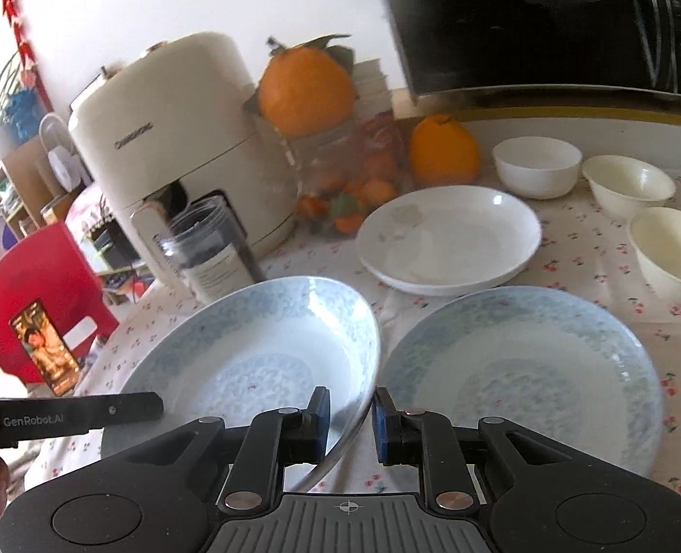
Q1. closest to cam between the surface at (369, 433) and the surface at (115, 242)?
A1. The surface at (369, 433)

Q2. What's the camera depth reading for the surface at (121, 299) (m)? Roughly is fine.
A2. 1.04 m

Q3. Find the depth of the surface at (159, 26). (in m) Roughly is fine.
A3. 0.70 m

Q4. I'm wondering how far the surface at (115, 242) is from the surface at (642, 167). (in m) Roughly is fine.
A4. 1.12 m

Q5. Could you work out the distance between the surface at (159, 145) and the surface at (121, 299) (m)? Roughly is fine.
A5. 0.91 m

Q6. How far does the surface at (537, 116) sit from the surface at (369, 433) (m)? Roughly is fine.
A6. 0.46 m

